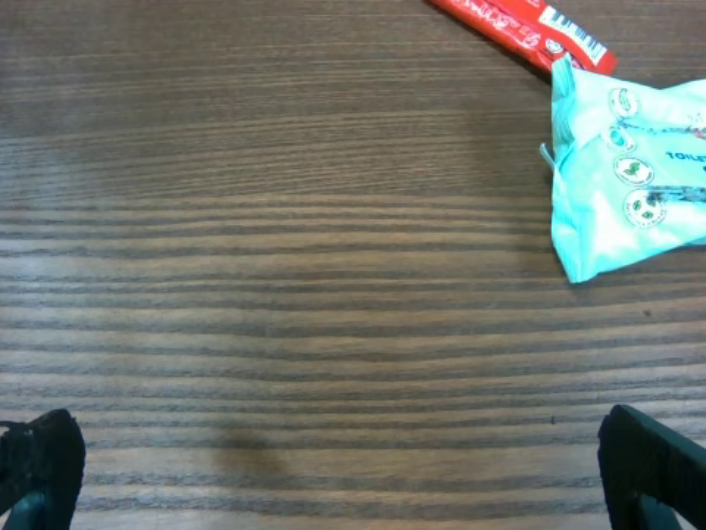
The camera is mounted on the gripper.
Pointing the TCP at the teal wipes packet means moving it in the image up.
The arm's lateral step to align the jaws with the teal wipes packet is 5 inches right.
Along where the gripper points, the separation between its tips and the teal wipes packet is 4 inches.
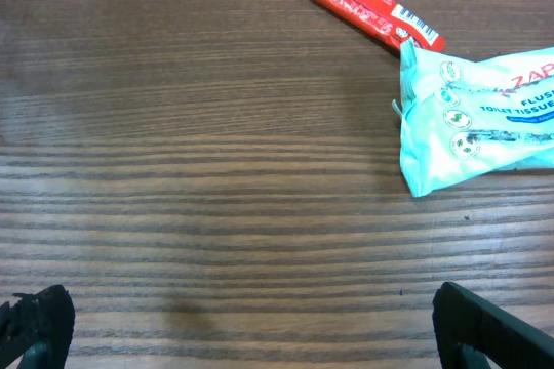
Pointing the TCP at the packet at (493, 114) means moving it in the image up.
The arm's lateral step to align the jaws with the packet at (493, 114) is 5 inches right.
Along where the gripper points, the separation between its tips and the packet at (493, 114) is 4 inches.
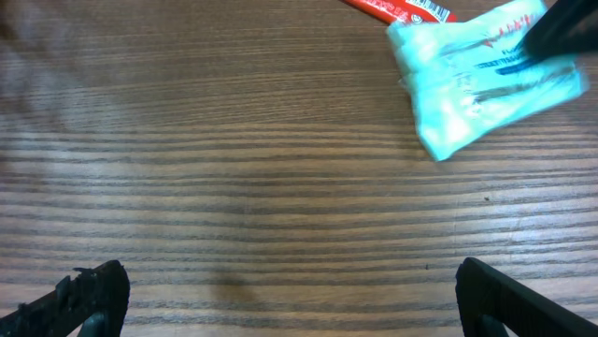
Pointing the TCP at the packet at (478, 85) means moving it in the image up.
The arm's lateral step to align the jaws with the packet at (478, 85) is 4 inches right.
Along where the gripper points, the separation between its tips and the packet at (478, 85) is 4 inches.
